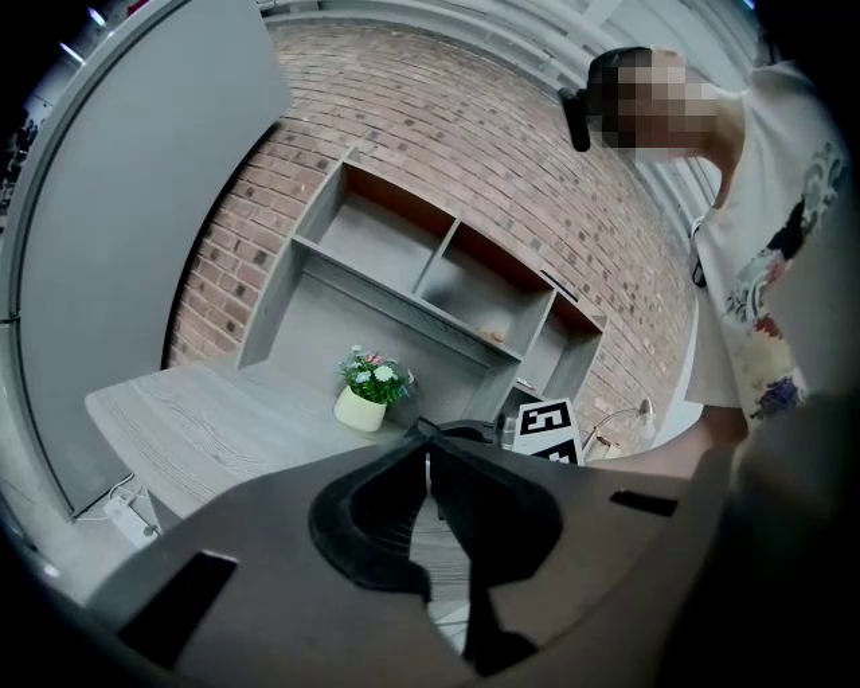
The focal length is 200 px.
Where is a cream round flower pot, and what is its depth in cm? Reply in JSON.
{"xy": [354, 411], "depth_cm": 44.6}
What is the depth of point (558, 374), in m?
0.631
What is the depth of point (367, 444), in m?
0.416
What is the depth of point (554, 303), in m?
0.548
